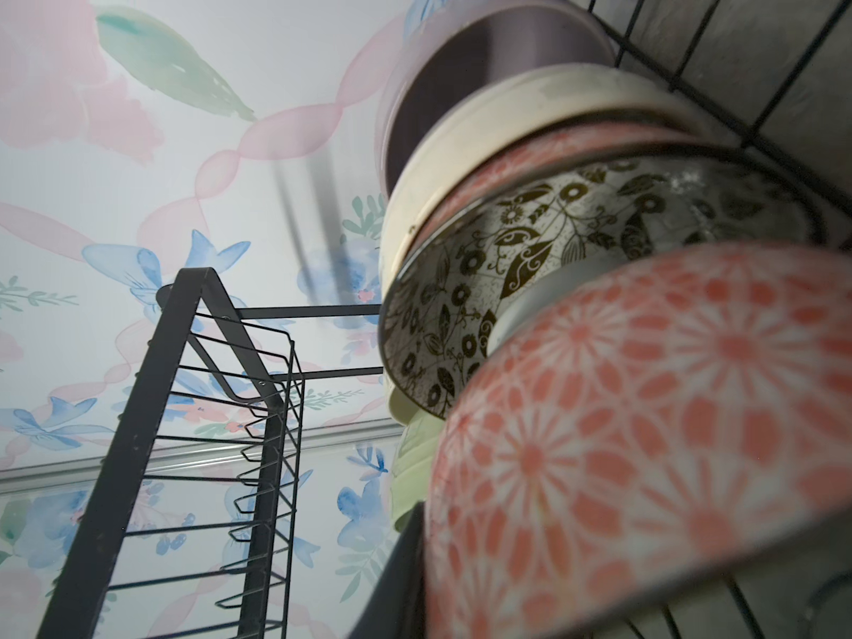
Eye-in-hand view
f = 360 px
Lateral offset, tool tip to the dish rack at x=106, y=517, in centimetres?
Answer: 15.6 centimetres left
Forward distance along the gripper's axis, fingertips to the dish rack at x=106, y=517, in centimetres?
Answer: ~3.9 centimetres
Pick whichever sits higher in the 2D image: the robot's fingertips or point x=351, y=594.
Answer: the robot's fingertips
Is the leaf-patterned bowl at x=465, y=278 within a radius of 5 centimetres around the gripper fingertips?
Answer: no
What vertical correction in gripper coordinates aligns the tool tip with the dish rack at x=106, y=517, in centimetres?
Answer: 5.3 centimetres down
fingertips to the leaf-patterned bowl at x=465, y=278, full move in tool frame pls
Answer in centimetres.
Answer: 0.2 centimetres left, 4.1 centimetres up, 6.5 centimetres forward
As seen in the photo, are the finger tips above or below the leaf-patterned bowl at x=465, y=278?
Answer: below
